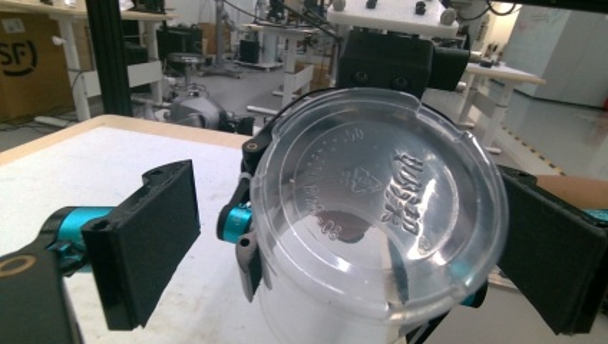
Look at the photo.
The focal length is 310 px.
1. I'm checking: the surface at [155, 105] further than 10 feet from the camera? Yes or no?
No
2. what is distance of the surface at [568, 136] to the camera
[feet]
10.3 feet
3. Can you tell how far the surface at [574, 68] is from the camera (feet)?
12.8 feet
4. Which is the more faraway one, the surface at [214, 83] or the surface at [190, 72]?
The surface at [214, 83]
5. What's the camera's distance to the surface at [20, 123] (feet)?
6.6 feet
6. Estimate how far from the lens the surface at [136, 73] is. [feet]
7.4 feet
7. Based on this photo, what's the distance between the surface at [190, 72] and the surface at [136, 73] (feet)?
2.4 feet
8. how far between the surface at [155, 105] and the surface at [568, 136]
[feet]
12.9 feet
